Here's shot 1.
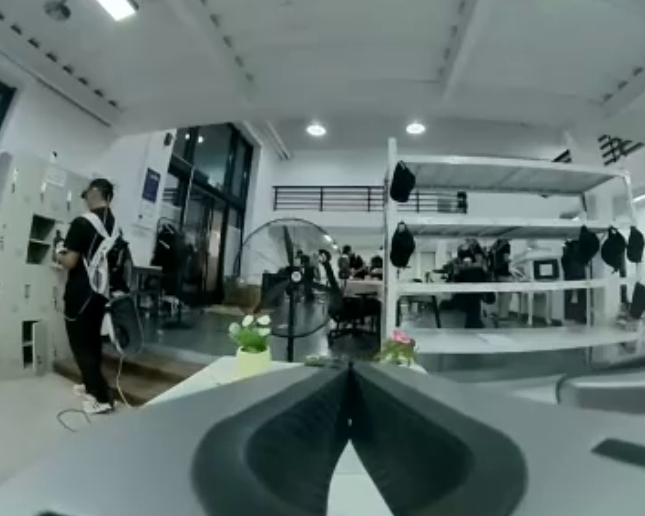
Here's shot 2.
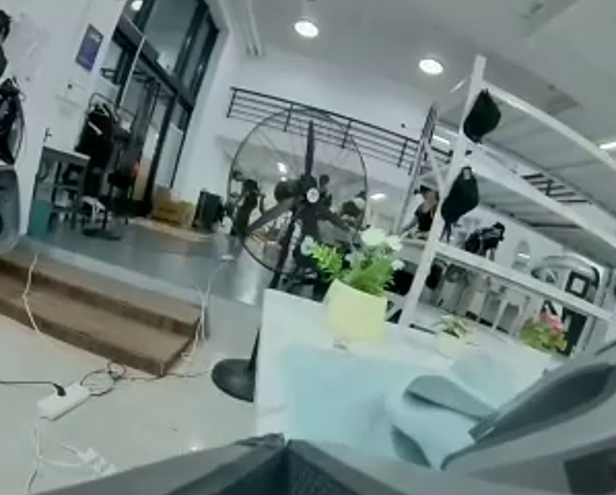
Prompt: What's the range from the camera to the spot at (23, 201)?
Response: Approximately 1.91 meters.

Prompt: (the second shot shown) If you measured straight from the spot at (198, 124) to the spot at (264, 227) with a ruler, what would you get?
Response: Approximately 5.66 meters.

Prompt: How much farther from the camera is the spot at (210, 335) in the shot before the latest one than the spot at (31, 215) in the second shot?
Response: 1.26 meters.

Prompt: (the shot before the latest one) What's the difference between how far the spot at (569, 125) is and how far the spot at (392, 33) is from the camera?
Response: Approximately 0.29 meters.

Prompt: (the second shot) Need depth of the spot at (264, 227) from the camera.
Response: Approximately 1.40 meters.

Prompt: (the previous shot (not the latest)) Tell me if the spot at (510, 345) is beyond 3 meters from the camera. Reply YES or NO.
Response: NO.

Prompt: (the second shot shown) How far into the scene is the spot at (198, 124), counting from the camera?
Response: Approximately 6.08 meters.

